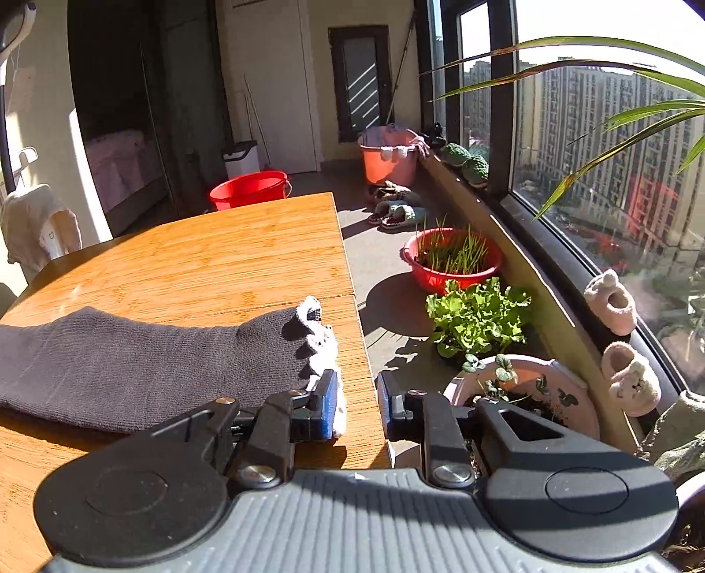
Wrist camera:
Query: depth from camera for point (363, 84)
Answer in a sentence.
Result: The camera sees point (363, 84) at a depth of 80.8 in.
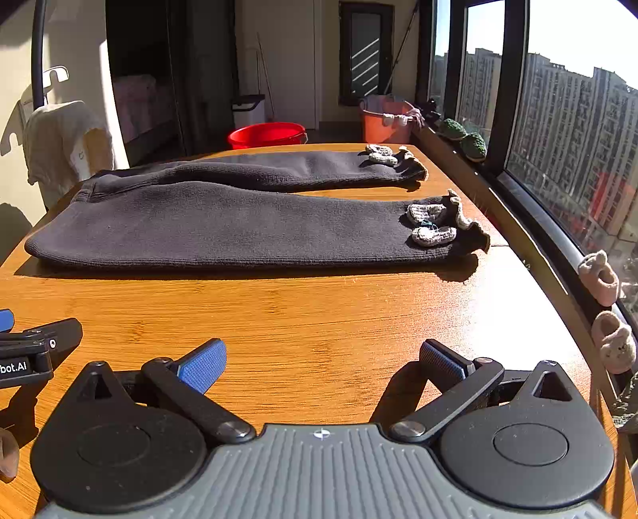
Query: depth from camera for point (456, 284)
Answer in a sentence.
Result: The camera sees point (456, 284) at a depth of 7.8 in.
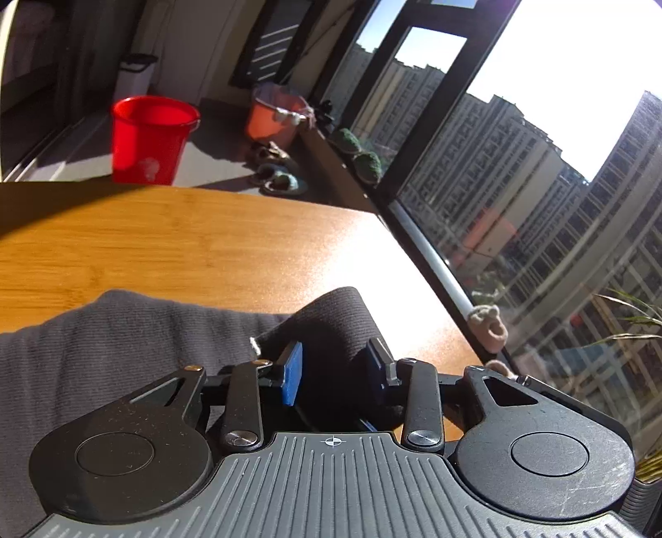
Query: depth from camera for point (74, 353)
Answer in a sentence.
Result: The camera sees point (74, 353) at a depth of 4.6 in.
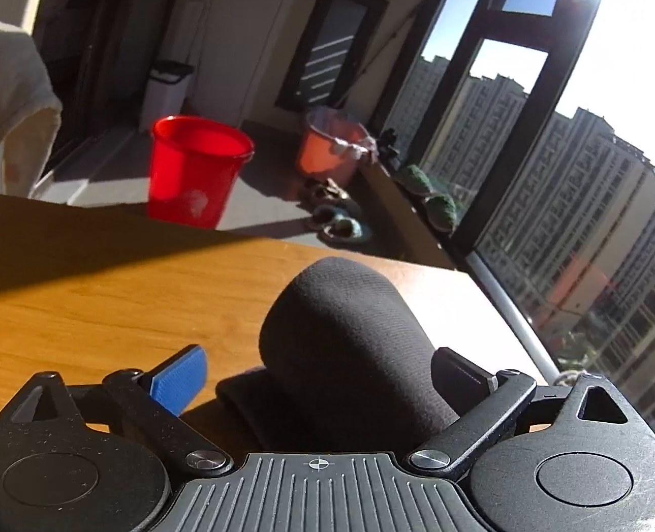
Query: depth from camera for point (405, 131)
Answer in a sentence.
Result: The camera sees point (405, 131) at a depth of 84.7 in.
